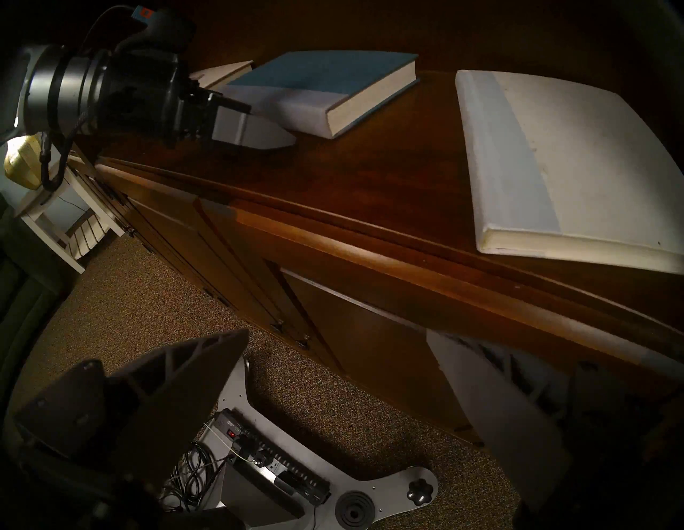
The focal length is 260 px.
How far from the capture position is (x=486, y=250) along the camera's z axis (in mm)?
132

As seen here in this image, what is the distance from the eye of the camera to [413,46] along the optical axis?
294 mm

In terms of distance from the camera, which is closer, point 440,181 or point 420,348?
point 440,181

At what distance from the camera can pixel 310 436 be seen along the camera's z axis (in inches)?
29.42

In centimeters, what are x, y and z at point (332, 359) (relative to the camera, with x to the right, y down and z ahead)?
(-1.0, 19.8, 52.6)

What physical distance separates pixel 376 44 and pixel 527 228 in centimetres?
34.8

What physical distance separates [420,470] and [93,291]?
1.871 metres

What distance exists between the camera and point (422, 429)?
701mm

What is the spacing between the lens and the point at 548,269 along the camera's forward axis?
0.121 metres

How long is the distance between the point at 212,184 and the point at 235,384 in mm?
754

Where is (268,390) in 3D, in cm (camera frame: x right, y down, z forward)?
(-23.4, 43.6, 85.6)

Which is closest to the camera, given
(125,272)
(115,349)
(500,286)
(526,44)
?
(500,286)

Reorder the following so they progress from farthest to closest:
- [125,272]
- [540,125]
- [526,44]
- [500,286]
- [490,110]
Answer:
[125,272] → [526,44] → [490,110] → [540,125] → [500,286]

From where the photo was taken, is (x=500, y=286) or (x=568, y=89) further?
(x=568, y=89)

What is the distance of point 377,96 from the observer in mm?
247

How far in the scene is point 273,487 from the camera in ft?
1.904

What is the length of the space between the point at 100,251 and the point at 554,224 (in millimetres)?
2265

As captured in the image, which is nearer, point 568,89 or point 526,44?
point 568,89

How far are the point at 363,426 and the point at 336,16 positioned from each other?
940 mm

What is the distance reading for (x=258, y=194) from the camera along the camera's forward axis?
0.690 ft

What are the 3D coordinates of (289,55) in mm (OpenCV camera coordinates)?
(-76, -331, 374)

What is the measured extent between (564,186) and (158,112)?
272 mm

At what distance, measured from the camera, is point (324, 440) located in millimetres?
736
